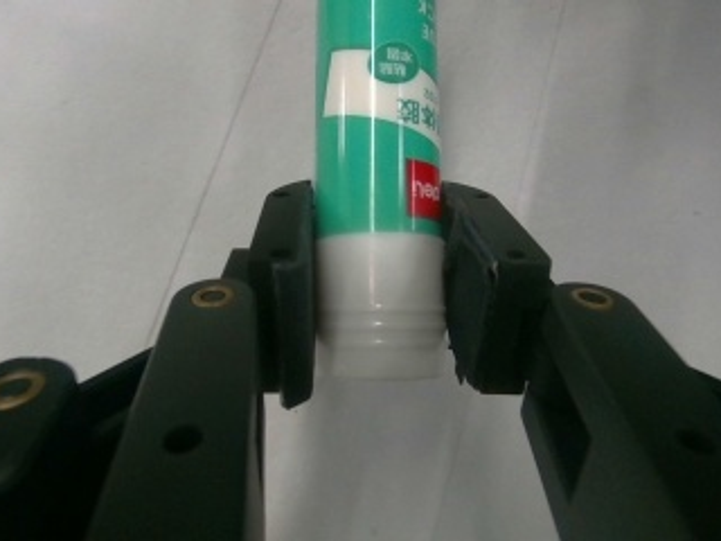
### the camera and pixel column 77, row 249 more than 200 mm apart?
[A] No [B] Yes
A

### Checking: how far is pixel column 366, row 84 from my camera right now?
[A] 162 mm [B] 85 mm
B

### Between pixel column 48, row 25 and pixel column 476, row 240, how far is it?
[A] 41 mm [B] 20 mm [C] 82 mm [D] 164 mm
D

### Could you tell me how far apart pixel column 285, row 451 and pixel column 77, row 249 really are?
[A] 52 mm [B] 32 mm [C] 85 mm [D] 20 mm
C

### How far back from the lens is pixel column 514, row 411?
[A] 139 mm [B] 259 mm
A

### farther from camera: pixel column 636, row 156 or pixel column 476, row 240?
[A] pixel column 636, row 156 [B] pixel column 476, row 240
A

